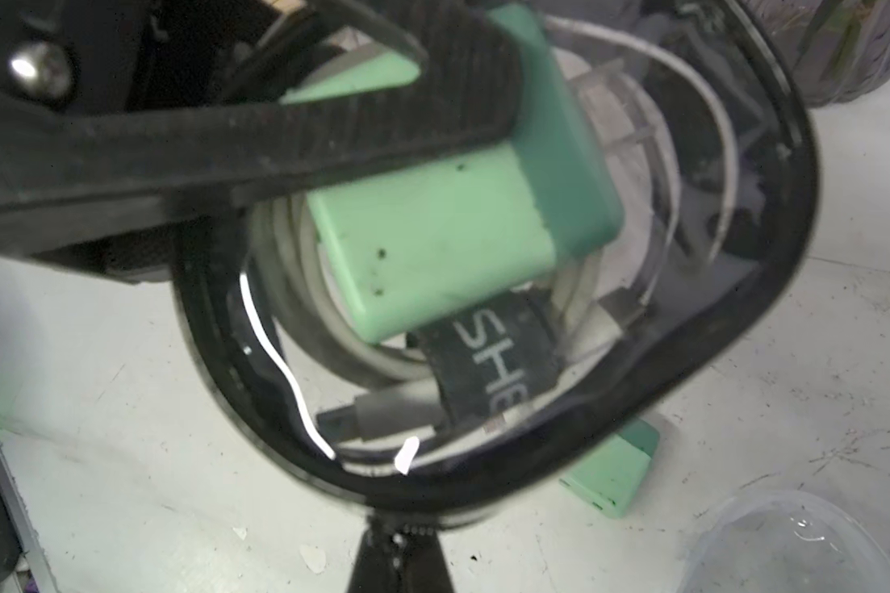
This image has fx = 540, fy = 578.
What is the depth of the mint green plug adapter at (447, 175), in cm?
8.4
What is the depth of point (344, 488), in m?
0.079
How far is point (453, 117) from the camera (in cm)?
7.8
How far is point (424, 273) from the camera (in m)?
0.081
